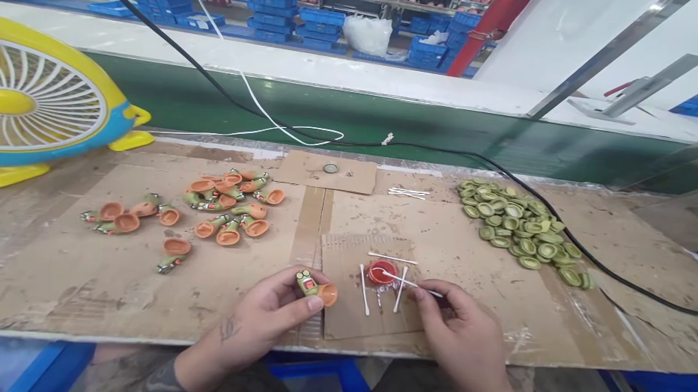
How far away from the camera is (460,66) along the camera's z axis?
60.22 inches

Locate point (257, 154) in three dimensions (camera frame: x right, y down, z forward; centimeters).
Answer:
(-19.3, -11.6, 47.7)

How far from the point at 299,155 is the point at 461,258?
15.22 inches

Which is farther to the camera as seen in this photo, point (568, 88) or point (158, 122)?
point (568, 88)

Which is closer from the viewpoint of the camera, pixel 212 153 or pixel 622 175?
pixel 212 153

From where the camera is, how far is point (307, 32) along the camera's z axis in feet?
8.308

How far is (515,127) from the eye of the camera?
2.727ft

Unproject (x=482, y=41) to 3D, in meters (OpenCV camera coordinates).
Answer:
(0.858, -1.311, 1.376)

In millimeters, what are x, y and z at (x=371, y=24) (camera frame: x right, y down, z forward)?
(280, -2792, 2546)

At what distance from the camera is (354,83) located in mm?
788

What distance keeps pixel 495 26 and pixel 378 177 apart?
181.4 cm

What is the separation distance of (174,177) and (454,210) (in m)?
0.528

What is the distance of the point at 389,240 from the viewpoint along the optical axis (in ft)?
1.324

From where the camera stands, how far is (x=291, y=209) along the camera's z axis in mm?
408

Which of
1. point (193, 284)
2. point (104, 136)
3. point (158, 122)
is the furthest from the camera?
point (158, 122)

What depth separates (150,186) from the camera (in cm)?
38.8

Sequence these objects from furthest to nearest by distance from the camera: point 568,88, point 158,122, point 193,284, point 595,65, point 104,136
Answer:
1. point 568,88
2. point 595,65
3. point 158,122
4. point 104,136
5. point 193,284

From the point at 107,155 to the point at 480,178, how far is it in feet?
2.539

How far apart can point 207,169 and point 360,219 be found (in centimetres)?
30.9

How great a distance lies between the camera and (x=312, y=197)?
432mm

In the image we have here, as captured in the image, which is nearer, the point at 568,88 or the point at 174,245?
the point at 174,245

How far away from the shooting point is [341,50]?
2.816m

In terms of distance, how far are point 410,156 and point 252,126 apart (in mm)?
393
